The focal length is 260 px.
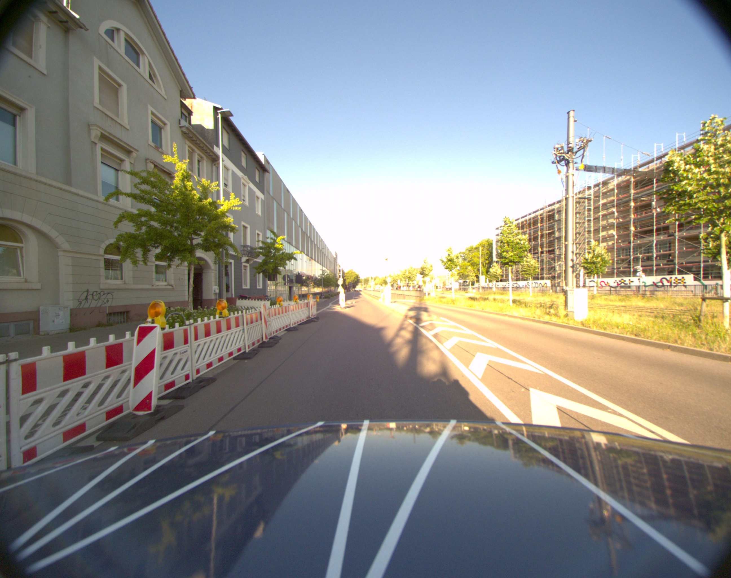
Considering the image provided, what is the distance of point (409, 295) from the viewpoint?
42986mm

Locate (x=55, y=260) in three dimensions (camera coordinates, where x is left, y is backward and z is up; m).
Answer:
(10.82, -8.93, 1.08)

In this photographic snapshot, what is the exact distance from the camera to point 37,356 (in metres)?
6.59

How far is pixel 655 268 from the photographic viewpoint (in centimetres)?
3889

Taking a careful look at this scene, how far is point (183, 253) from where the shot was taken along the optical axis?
9638mm

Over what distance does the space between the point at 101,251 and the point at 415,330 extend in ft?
42.8

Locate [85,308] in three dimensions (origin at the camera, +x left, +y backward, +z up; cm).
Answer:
(1068, -972, -61)

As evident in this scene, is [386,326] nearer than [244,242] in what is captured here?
Yes

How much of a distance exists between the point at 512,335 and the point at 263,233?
26855 mm

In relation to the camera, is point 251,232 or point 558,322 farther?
point 251,232

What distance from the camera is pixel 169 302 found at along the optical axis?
554 inches

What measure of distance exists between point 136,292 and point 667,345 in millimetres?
19007

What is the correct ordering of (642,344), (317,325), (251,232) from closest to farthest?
1. (642,344)
2. (317,325)
3. (251,232)

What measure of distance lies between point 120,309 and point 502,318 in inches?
692

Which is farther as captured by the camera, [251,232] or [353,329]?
[251,232]

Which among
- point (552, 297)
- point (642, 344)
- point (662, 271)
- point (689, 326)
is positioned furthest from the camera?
point (662, 271)

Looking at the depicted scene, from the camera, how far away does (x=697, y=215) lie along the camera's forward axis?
7.67 meters

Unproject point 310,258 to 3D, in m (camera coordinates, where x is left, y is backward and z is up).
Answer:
(12.77, -57.82, 7.46)

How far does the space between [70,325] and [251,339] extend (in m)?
8.04

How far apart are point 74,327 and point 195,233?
18.1ft

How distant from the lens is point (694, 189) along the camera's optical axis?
692cm

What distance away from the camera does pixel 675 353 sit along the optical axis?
546cm

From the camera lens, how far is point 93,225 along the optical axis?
10090 millimetres
